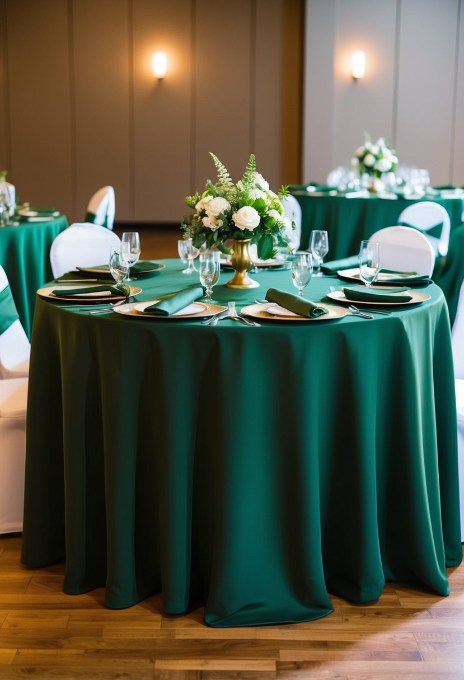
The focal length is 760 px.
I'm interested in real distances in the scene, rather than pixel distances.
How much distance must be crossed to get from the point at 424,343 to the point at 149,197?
31.0 feet

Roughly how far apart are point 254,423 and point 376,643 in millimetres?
720

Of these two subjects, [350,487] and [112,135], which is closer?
[350,487]

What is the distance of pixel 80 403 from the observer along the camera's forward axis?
2291 millimetres

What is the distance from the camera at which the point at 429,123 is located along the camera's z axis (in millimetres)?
10734

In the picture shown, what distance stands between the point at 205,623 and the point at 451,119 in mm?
9896

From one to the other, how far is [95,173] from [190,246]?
345 inches

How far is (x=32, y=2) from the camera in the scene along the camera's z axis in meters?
10.7

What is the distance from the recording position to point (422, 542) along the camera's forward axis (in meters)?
2.35

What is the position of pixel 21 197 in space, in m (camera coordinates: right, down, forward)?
(-3.15, -2.13, 11.40)

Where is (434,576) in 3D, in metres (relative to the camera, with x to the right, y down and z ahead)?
(0.64, 0.74, 2.40)

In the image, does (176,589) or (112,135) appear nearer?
(176,589)

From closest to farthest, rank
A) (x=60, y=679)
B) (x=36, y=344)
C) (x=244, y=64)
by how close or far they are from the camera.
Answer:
(x=60, y=679)
(x=36, y=344)
(x=244, y=64)

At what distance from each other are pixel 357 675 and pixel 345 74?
9.56 meters

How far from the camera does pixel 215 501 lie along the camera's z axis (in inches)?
85.9

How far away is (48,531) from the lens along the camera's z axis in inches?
101

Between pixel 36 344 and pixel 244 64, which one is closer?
pixel 36 344

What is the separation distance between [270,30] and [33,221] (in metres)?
6.90

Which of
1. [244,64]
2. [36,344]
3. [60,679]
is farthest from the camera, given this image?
[244,64]

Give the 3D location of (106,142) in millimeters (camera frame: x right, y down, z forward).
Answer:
(-1845, -2899, 11172)

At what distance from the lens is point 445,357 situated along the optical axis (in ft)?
8.27

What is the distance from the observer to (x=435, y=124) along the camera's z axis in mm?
10734

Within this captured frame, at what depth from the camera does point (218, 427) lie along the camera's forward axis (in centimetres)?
214
